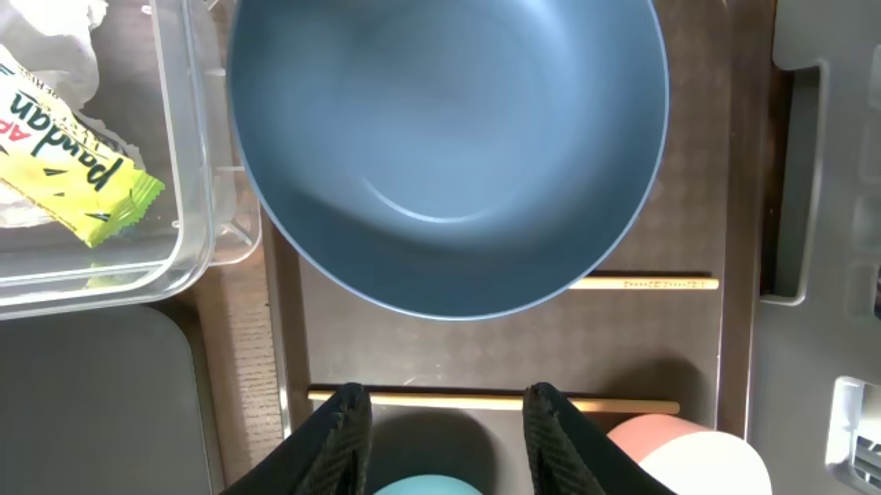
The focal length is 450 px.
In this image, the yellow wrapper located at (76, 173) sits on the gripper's left.
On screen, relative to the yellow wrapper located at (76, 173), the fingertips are lower.
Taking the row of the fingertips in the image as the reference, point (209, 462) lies below it.
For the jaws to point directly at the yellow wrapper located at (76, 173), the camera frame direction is up.
